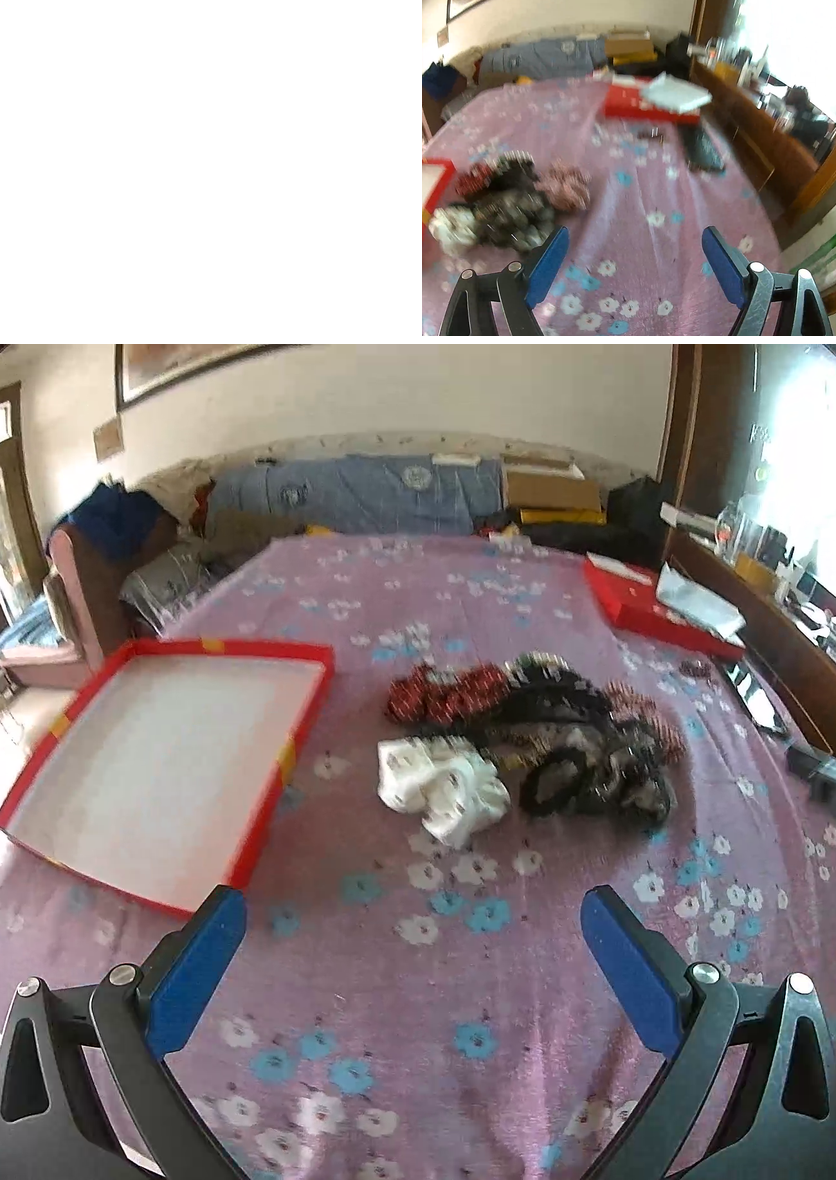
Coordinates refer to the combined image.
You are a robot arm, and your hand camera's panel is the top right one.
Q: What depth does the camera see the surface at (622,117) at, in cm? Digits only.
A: 44
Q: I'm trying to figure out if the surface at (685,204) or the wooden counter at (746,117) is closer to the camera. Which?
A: surface at (685,204)
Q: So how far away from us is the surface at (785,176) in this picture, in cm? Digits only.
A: 35
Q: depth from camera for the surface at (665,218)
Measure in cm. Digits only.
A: 26
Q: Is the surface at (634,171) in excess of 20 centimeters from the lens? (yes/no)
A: Yes
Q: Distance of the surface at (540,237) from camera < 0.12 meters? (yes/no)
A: No
